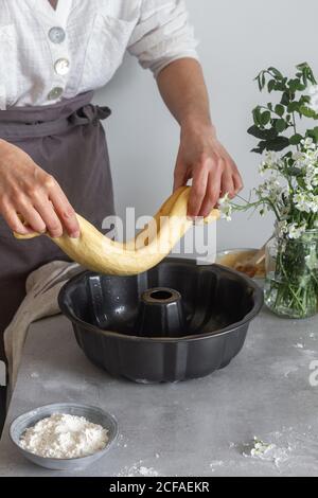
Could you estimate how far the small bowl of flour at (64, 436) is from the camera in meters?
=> Its depth is about 1.36 meters.
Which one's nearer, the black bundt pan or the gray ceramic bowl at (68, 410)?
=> The gray ceramic bowl, it seems.
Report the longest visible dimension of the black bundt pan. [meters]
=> I'd put the black bundt pan at 0.23 meters.
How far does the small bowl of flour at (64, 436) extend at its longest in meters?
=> I'd guess 0.12 meters.
